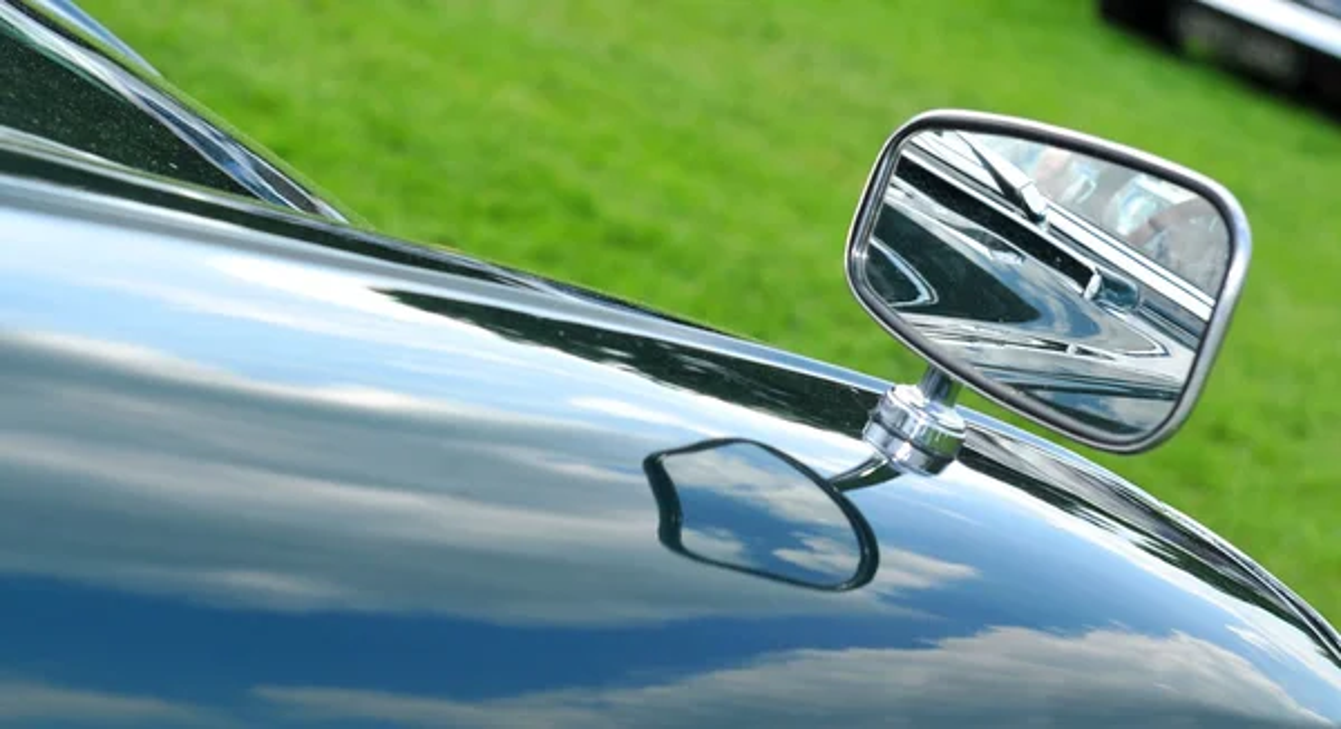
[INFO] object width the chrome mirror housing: 13.5 cm
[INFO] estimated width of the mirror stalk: 3.7 cm
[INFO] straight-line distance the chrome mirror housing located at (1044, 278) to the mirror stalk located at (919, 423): 6.8 cm
